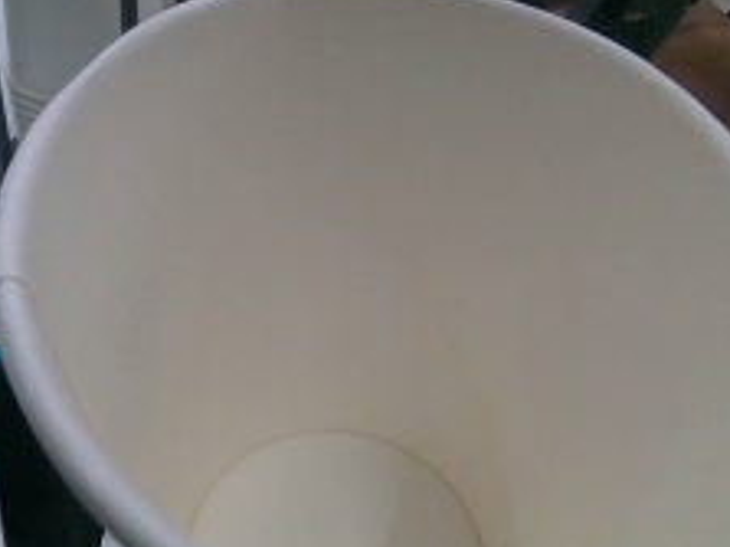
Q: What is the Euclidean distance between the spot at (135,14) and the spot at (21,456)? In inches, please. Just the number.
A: 9
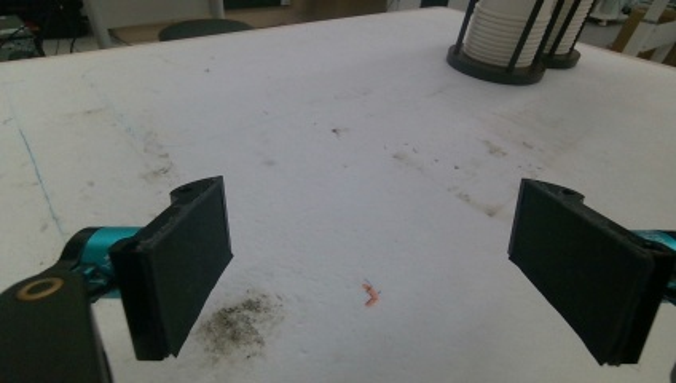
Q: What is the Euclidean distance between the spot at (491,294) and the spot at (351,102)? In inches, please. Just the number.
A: 8
